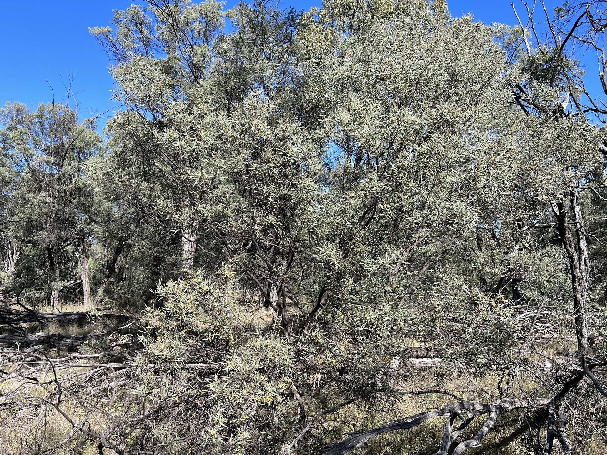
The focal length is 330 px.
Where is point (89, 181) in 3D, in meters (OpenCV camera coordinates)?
(-4.82, -1.04, 7.39)

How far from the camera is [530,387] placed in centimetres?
607

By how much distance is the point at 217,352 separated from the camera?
3.96m

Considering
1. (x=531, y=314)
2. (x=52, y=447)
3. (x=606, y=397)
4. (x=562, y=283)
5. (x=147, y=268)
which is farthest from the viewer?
(x=147, y=268)

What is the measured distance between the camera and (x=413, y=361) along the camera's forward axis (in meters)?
4.97

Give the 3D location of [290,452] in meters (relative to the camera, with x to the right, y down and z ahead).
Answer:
(-0.15, 2.51, 3.70)

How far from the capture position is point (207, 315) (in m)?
3.80

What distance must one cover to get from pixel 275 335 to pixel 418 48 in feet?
14.9

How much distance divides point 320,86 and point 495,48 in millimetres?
3328

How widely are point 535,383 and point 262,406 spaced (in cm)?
516

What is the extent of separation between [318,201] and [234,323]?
1.89 metres

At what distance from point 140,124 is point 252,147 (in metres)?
3.18

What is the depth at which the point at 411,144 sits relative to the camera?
12.8ft

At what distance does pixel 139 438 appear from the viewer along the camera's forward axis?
3.78m

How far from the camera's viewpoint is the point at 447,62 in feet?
16.3

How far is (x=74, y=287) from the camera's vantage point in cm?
2082

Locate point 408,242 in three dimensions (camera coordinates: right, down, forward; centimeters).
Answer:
(136, 19, 430)

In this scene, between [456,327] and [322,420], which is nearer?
[456,327]

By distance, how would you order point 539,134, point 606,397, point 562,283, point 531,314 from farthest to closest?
point 562,283 > point 539,134 > point 531,314 > point 606,397

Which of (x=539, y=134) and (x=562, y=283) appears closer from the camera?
(x=539, y=134)

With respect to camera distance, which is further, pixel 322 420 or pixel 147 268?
pixel 147 268

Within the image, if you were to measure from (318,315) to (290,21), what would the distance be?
6.79 metres

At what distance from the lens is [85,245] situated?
15.9 m
